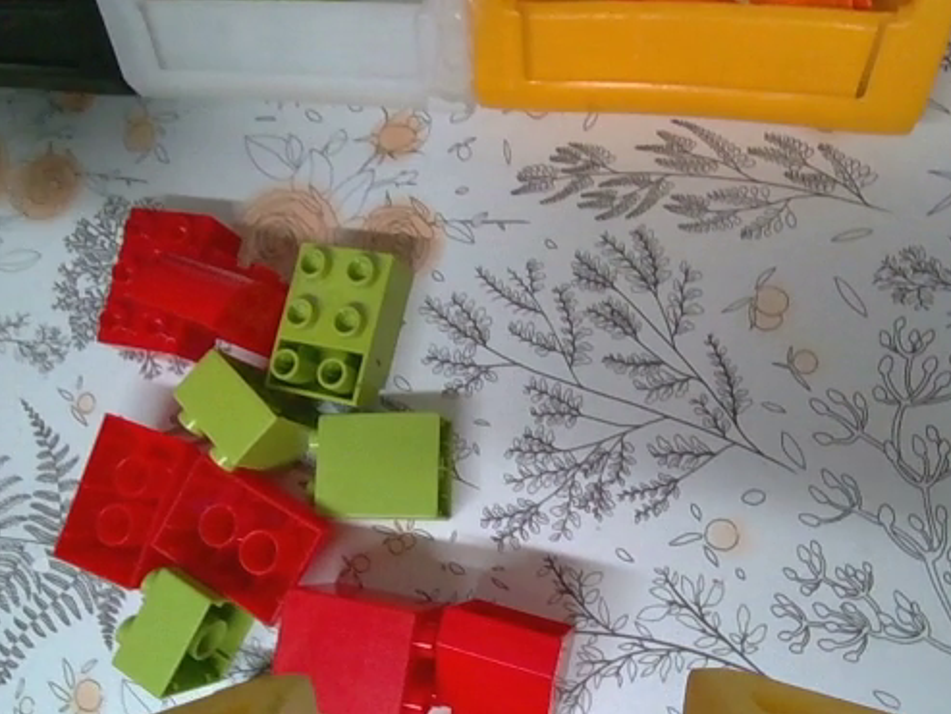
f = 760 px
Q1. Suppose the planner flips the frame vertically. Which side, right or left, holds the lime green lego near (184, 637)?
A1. left

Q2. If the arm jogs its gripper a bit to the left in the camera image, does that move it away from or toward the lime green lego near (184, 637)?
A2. toward

